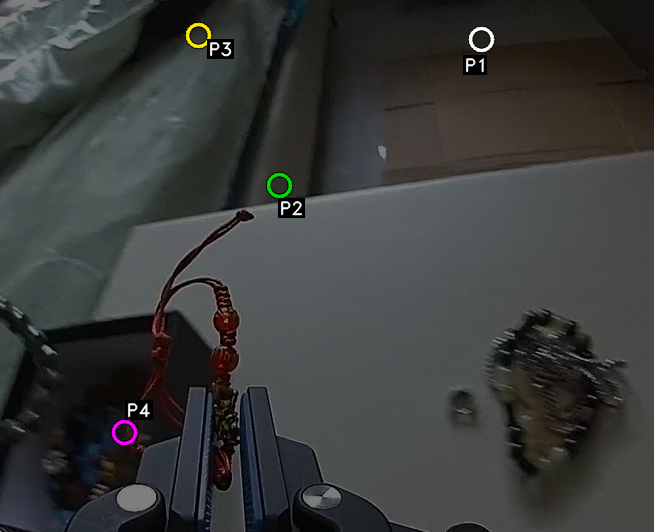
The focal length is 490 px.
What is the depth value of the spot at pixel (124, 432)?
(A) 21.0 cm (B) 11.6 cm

A

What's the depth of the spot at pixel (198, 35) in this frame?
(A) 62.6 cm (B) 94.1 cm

A

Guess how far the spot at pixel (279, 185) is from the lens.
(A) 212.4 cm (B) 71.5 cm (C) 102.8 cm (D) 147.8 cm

B

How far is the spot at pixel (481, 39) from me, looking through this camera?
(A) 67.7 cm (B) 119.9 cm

B

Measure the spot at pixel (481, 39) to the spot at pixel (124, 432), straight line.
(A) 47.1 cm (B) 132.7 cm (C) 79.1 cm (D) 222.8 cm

B

